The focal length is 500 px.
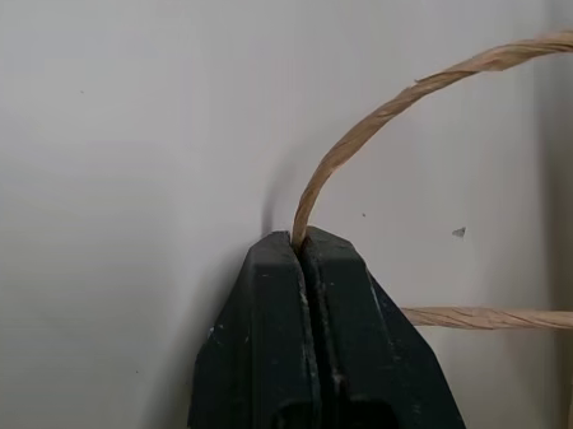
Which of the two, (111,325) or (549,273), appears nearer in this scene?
(111,325)

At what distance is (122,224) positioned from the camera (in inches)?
3.25

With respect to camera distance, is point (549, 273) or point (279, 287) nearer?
point (279, 287)

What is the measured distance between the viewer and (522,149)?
0.179m

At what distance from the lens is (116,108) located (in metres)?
0.084

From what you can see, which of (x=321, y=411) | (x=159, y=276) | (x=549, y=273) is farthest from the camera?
(x=549, y=273)

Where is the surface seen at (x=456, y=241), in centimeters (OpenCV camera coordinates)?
(4.5, 0.7, 13.6)

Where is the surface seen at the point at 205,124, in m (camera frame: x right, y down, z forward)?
(-0.016, -0.018, 0.096)

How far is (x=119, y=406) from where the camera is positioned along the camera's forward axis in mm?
78

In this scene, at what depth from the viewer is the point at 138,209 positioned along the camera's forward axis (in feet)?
0.277

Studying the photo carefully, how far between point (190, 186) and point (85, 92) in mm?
25

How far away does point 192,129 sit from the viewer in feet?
0.308

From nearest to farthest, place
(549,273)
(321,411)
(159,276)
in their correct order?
(321,411)
(159,276)
(549,273)

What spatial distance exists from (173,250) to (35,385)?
3.1cm

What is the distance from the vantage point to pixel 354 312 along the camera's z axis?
0.071 meters

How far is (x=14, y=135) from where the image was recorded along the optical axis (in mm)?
73

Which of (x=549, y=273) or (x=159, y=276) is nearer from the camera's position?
(x=159, y=276)

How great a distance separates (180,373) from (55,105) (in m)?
0.050

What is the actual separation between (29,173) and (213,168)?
3.4 centimetres

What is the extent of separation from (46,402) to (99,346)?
11 millimetres

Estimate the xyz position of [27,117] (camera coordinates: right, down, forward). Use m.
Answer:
(-0.041, -0.015, 0.075)

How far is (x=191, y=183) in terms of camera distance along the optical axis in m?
0.092
